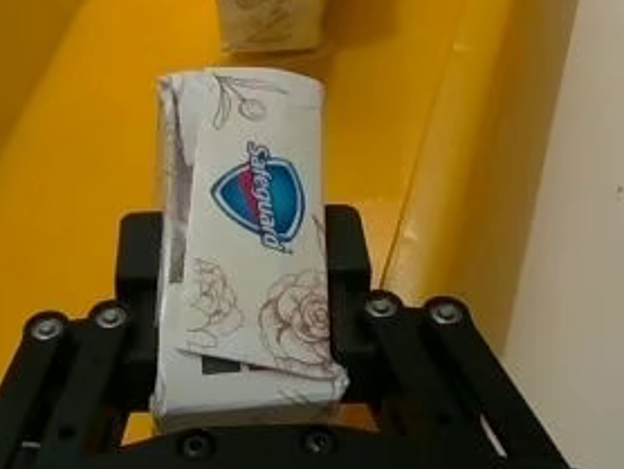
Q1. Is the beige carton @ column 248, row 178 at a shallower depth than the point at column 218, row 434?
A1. no

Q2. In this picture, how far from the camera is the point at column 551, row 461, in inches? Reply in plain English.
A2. The point at column 551, row 461 sits 5.2 in from the camera.

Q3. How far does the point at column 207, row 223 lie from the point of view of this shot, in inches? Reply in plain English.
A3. From where the picture was taken, the point at column 207, row 223 is about 5.9 in away.

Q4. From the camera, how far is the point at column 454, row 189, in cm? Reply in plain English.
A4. In this image, the depth of the point at column 454, row 189 is roughly 19.9 cm.

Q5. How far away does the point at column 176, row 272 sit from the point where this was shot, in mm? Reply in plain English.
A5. Relative to the camera, the point at column 176, row 272 sits at a depth of 147 mm.

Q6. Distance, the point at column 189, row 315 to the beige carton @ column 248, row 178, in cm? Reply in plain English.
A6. Between the point at column 189, row 315 and the beige carton @ column 248, row 178, the distance is 2.5 cm.

